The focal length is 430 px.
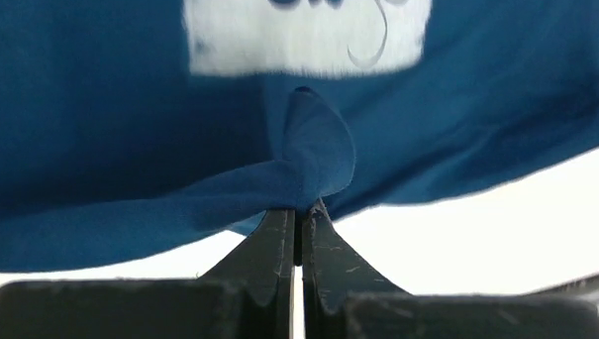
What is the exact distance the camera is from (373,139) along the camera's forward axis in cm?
32.8

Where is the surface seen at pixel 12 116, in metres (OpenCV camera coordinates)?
(-0.155, -0.028, 0.226)

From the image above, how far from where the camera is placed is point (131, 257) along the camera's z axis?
0.254m

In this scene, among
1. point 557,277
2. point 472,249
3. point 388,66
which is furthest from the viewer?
point 557,277

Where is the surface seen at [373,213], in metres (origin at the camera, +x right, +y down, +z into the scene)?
(0.061, 0.036, 0.353)

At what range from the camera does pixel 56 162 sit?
242 millimetres

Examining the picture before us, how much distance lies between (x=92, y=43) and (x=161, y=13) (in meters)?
0.041

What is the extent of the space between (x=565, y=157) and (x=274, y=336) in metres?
0.418

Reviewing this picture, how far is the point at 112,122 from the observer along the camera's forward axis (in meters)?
0.247

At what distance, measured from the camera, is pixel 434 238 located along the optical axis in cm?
39.0

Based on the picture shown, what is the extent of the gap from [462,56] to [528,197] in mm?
177

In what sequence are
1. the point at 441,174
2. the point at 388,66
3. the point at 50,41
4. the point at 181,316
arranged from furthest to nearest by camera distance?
the point at 441,174
the point at 388,66
the point at 50,41
the point at 181,316

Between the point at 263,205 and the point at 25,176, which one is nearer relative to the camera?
the point at 263,205

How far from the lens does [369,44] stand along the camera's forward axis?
0.307m

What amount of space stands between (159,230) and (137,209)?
0.063 ft

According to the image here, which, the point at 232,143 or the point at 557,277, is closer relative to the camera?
the point at 232,143

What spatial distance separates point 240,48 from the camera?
10.55 inches

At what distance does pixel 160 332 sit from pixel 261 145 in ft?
0.857

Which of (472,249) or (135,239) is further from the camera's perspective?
(472,249)

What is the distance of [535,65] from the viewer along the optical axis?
385mm

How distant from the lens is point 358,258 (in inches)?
3.59

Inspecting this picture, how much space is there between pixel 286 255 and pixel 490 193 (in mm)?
363

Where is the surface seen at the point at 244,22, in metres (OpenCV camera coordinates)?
(-0.035, -0.092, 0.265)
